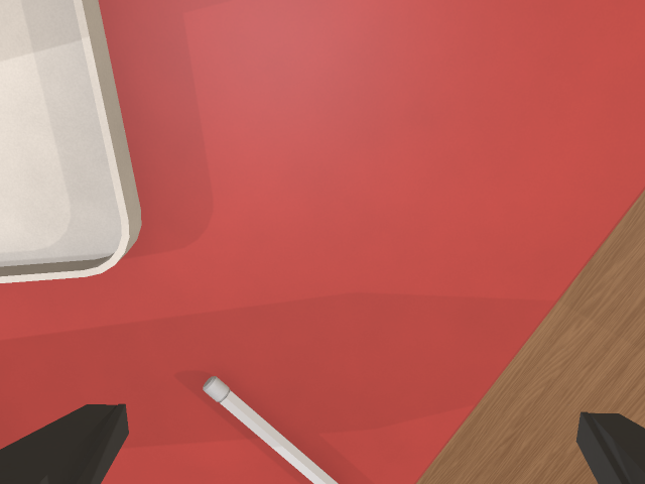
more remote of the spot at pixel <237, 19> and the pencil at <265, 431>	the pencil at <265, 431>
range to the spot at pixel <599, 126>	24.0 centimeters
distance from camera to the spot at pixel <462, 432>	116.7 centimeters
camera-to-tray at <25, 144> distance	25.2 centimeters
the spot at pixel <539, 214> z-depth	25.3 centimeters
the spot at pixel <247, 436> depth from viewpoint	29.6 centimeters
